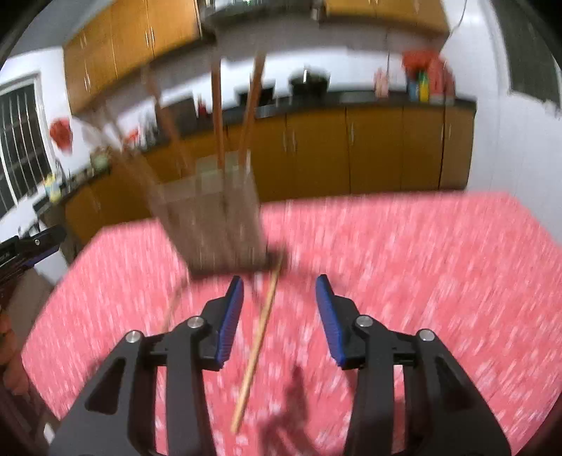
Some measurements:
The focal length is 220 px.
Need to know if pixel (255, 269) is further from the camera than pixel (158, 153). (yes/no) no
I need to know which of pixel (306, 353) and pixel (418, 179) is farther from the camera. pixel (418, 179)
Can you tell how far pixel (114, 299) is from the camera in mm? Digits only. 293
